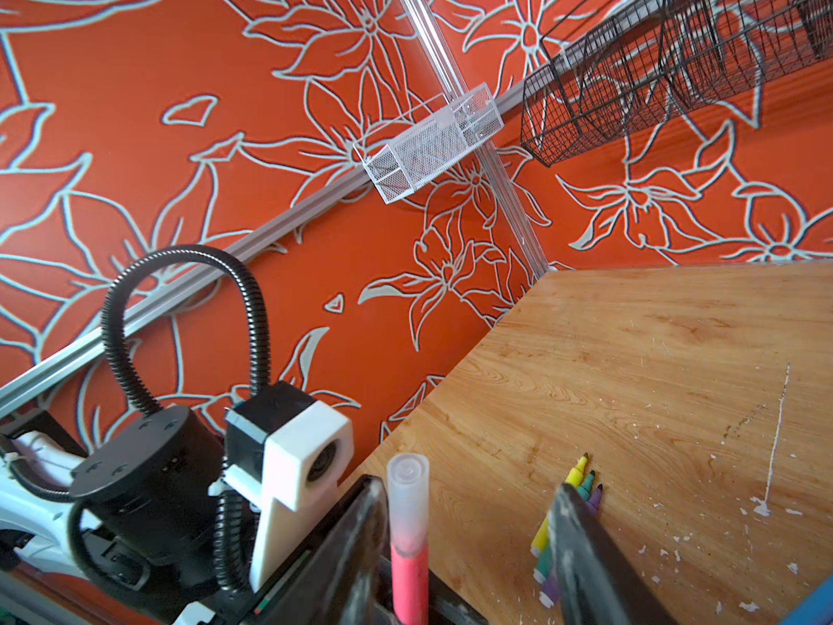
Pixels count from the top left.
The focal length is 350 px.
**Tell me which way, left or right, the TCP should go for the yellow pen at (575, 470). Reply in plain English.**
With the gripper as reference, the yellow pen at (575, 470) sits to the right.

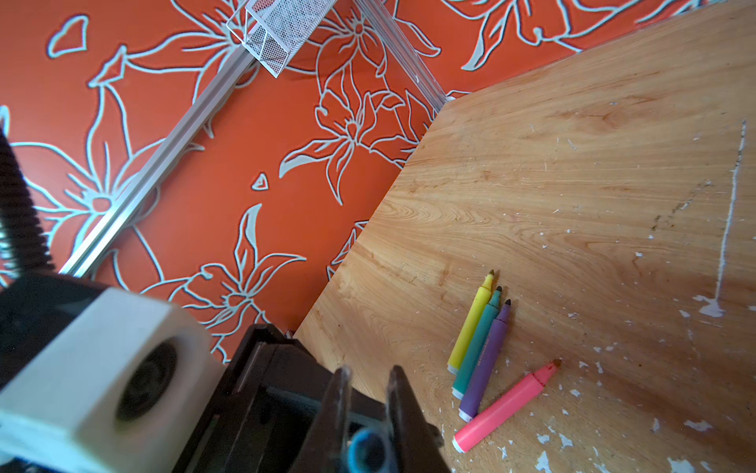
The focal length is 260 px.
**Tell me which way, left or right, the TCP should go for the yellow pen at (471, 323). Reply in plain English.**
With the gripper as reference, the yellow pen at (471, 323) sits to the right.

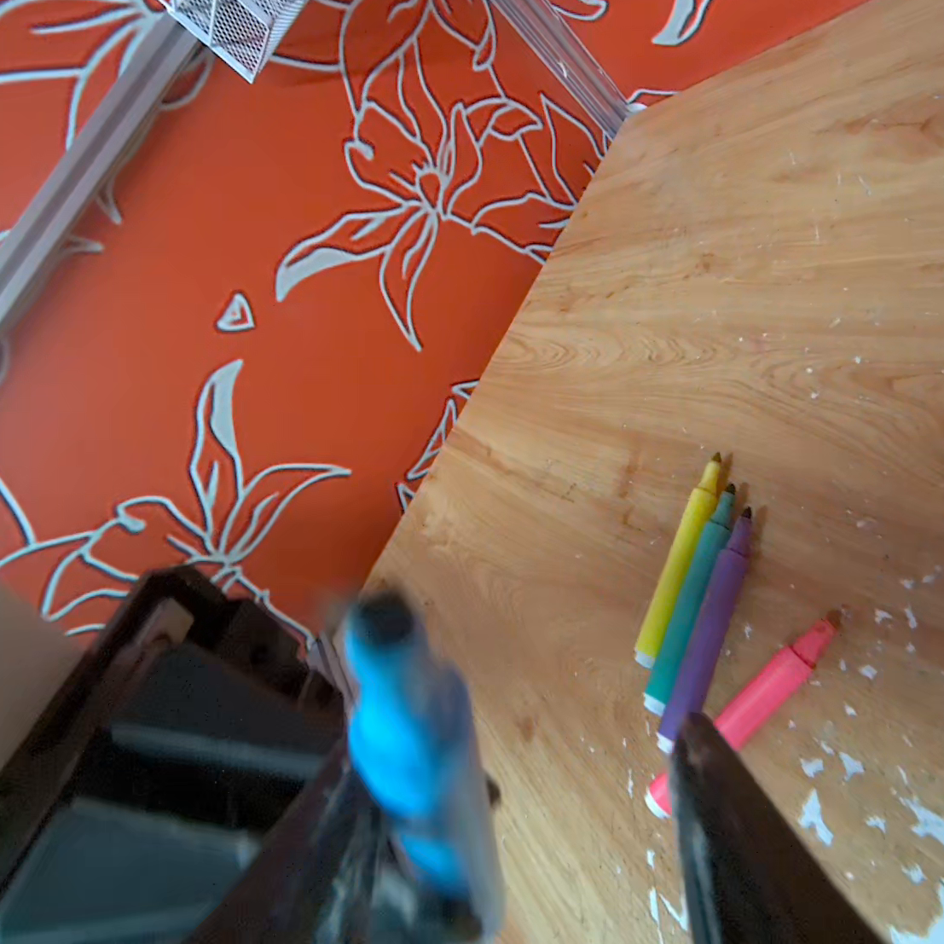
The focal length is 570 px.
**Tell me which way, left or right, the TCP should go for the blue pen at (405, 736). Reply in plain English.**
With the gripper as reference, the blue pen at (405, 736) sits to the left.

